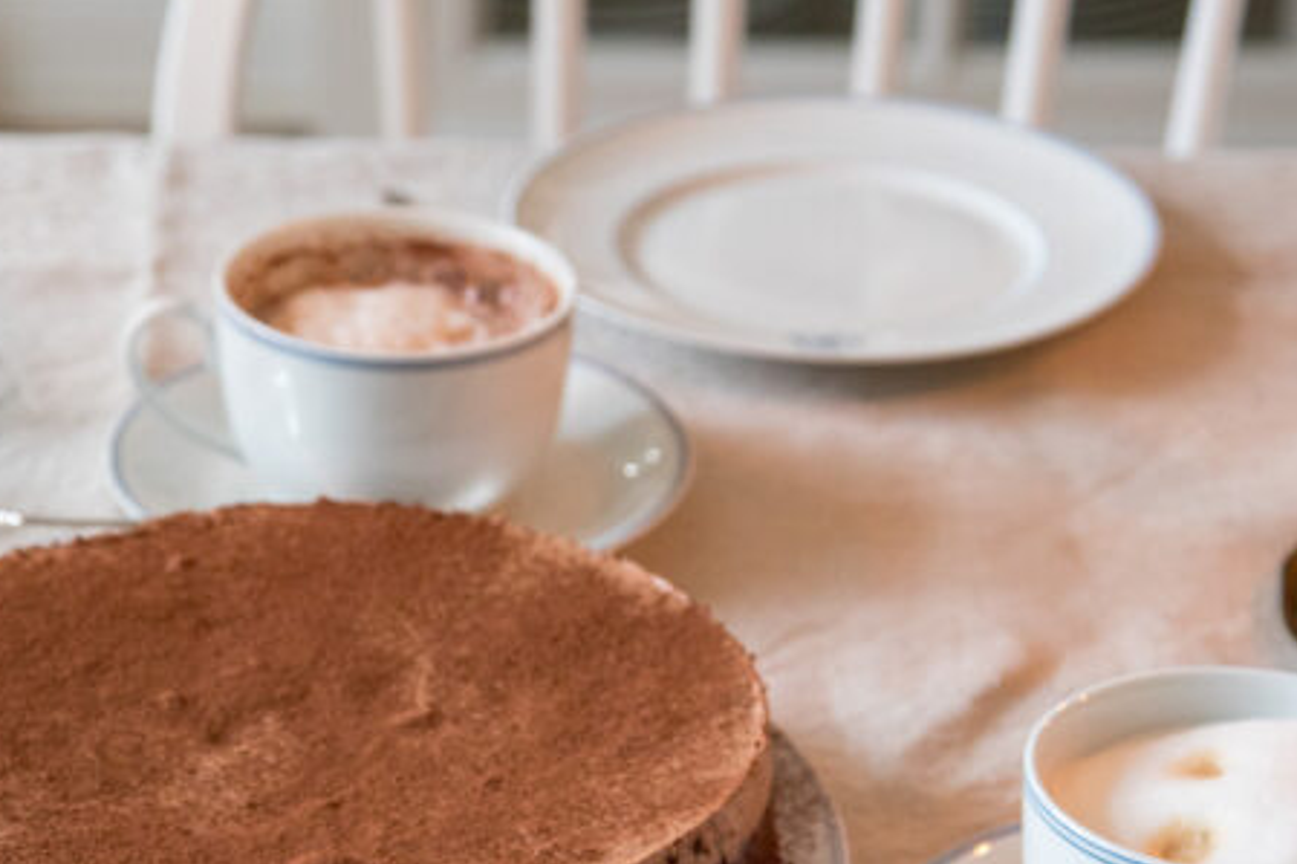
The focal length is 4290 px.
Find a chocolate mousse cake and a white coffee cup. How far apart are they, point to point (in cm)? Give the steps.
Chocolate mousse cake: at (290, 807), depth ~ 104.4 cm
White coffee cup: at (379, 391), depth ~ 122.4 cm
Offset in the image plane ~ 11.3 cm
Depth offset = 122.4 - 104.4 = 18.0 cm
Distance = sqrt(offset in the image plane**2 + depth offset**2) = sqrt(11.3**2 + 18.0**2) = 21.3 cm
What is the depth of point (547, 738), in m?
1.077
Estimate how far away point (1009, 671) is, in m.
1.227
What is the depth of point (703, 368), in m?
1.396
